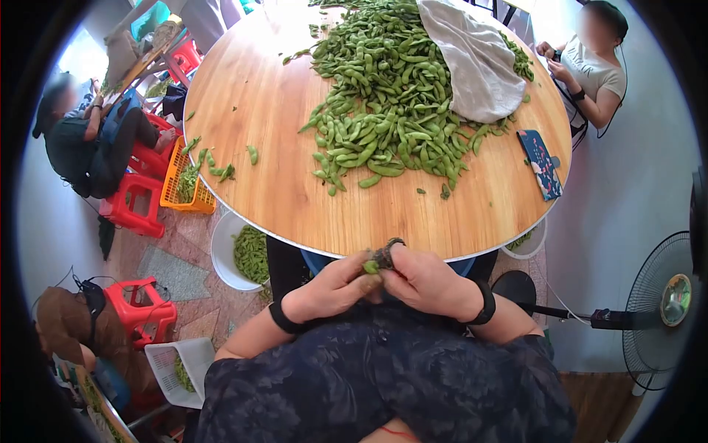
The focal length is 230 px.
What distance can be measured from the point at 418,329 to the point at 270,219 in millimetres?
274

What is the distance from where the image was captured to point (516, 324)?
254 mm

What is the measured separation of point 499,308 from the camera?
260 millimetres

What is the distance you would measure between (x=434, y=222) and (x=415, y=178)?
0.257 feet

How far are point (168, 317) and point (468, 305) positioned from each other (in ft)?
5.293

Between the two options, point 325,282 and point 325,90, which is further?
point 325,90

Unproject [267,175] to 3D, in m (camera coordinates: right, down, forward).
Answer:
(-0.164, -0.084, 0.358)

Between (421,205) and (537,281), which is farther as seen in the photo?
(537,281)

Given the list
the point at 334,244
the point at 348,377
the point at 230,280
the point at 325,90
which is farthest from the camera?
the point at 230,280

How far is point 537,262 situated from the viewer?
1065 mm

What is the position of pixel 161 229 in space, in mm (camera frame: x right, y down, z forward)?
(-1362, 36, 1071)

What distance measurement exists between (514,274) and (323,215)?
1.224 m

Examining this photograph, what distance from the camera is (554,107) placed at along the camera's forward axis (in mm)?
416

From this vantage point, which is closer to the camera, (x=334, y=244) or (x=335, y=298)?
(x=335, y=298)

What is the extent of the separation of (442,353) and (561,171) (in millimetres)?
511

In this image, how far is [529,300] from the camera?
3.351ft

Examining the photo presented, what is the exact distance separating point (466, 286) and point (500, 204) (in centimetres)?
19.5

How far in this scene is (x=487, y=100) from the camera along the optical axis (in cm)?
35.5

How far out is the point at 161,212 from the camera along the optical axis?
3.663 ft

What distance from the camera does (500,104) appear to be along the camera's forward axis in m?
0.361

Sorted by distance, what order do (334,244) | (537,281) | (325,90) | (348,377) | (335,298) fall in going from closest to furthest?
(348,377) < (335,298) < (334,244) < (325,90) < (537,281)

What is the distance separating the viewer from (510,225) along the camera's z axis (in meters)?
0.347

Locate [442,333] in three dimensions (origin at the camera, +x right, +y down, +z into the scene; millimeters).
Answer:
(99, 135, 244)
